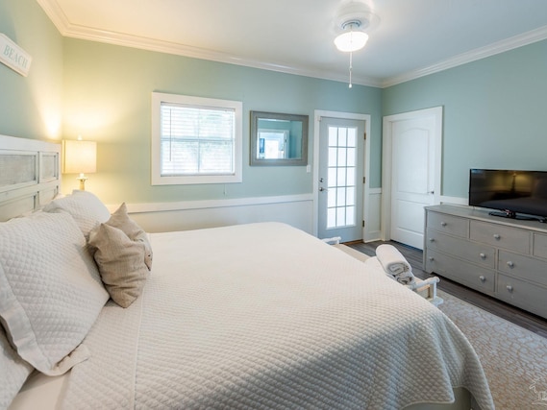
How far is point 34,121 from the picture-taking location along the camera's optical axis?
2123 millimetres

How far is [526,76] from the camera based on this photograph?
9.34 ft

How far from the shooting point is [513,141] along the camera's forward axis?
9.76ft

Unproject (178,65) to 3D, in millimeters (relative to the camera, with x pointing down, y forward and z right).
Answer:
(-1509, 3154, -1029)

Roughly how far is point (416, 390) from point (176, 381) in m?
0.91

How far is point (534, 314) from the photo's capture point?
2411 mm

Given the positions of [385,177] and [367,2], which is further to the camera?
[385,177]

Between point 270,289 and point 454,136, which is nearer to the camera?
point 270,289

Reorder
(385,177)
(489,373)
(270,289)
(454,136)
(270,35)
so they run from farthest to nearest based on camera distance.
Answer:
(385,177)
(454,136)
(270,35)
(489,373)
(270,289)

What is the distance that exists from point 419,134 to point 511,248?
1991 millimetres

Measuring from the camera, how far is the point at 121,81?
2947 mm

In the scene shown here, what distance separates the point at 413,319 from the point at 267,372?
65 centimetres

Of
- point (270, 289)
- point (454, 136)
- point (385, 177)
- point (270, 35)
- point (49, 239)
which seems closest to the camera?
point (49, 239)

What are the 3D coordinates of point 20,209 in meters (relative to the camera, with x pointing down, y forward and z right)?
(0.03, 1.79, -1.54)

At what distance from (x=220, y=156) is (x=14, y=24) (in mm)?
1971

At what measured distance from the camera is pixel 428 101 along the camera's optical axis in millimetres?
3791

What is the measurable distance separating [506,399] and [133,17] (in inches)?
149

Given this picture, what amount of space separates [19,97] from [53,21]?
1043 mm

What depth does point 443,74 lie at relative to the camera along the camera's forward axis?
3583 mm

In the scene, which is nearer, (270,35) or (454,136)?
(270,35)

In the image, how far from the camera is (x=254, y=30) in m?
2.75

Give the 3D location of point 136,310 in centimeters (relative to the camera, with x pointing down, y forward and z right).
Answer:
(44, 121, -57)

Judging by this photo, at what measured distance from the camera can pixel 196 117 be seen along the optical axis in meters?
3.29
